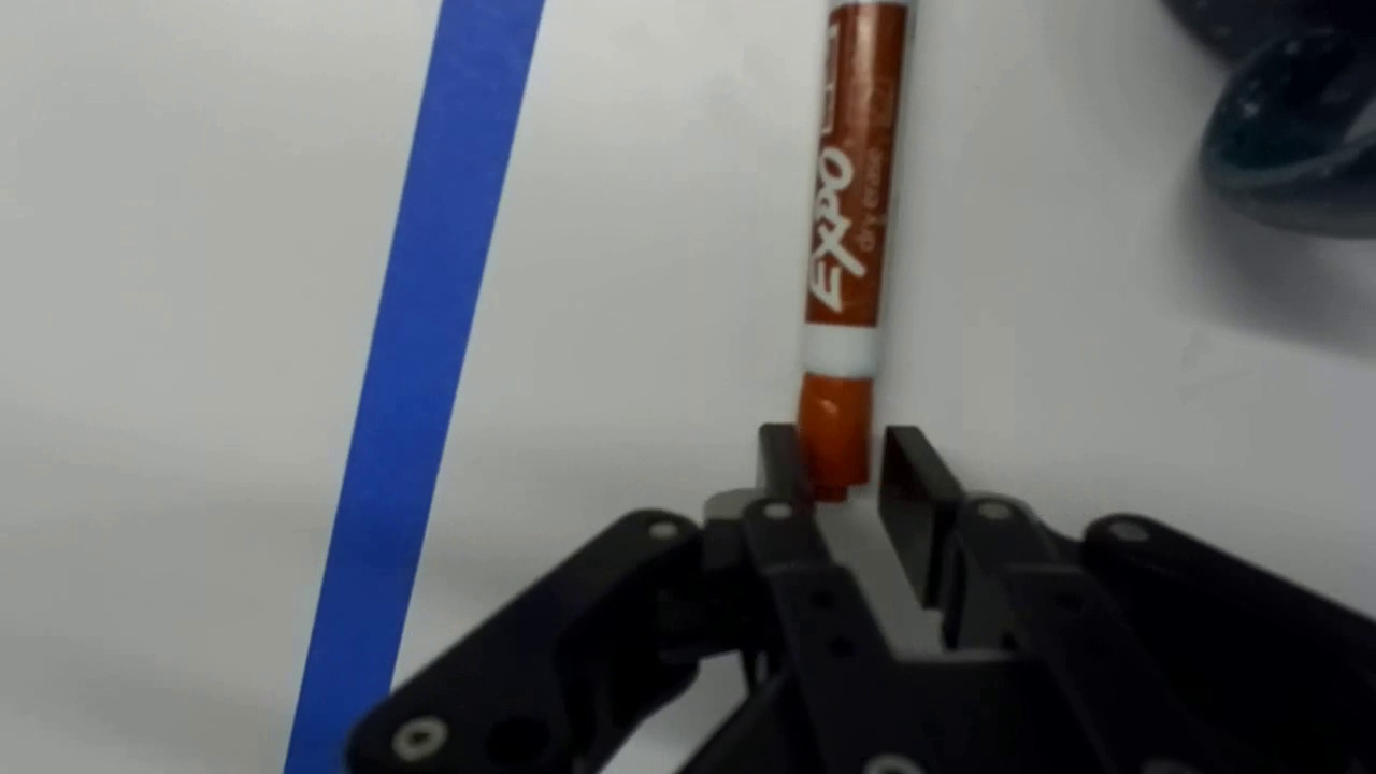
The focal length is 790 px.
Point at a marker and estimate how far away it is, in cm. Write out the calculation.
Position in the image: (856, 214)
Endpoints: (809, 247), (885, 253)
Span in pixels = √((885 − 809)² + (253 − 247)²) = 76 px
Real span ≈ 1.6 cm
Distance from the camera = focal length × real span ÷ span in pixels = 790 × 1.6 ÷ 76 = 16.6 cm
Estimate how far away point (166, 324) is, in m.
0.199
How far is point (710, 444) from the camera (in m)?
0.189
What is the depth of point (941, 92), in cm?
17.3
